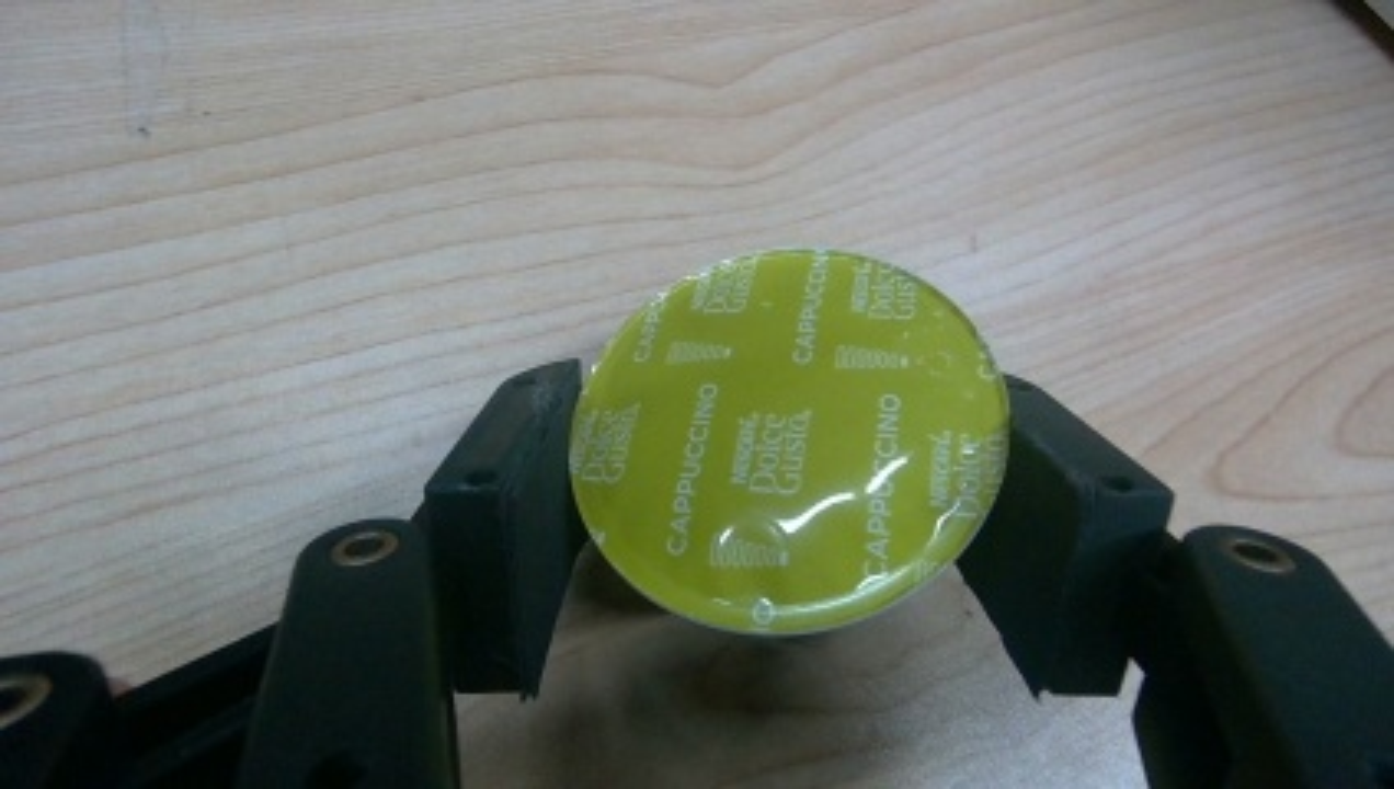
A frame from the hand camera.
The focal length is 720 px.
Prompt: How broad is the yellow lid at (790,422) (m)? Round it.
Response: 0.05 meters

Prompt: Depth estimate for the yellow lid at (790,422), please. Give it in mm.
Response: 84 millimeters

